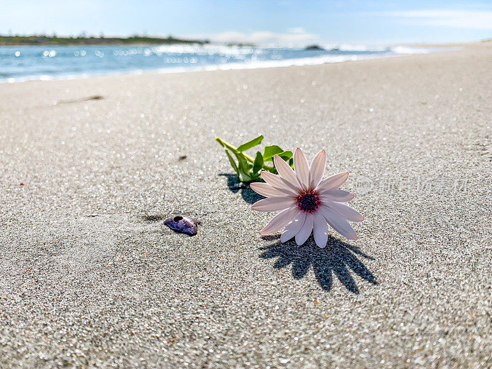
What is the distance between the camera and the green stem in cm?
40.3 centimetres
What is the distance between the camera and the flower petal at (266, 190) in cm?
32.5 centimetres
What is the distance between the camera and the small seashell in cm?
35.1 centimetres
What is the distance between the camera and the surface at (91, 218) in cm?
36.9 centimetres
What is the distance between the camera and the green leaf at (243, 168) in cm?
39.5 centimetres
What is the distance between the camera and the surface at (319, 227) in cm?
31.9 centimetres
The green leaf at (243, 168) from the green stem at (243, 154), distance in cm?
1.2 centimetres
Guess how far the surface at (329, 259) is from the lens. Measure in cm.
31.3 centimetres
